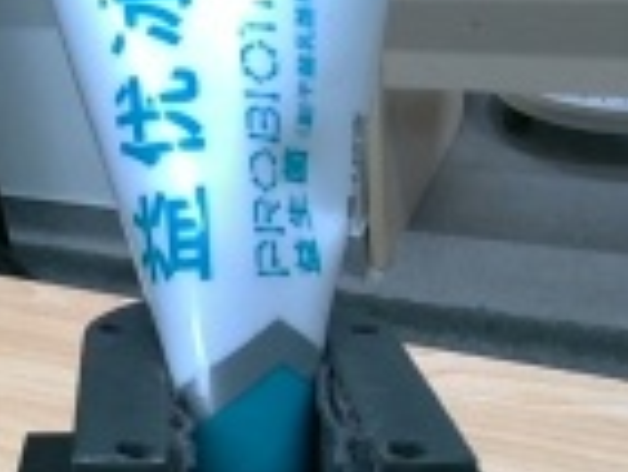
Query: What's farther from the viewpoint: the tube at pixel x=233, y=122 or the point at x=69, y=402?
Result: the point at x=69, y=402
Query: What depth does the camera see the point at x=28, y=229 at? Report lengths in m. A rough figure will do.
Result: 1.83 m
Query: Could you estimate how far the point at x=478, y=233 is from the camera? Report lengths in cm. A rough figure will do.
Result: 177 cm
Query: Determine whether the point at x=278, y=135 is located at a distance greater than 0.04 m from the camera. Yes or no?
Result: yes
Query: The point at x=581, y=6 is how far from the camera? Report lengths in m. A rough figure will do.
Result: 1.39 m
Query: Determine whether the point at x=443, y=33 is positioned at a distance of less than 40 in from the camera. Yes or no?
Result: no
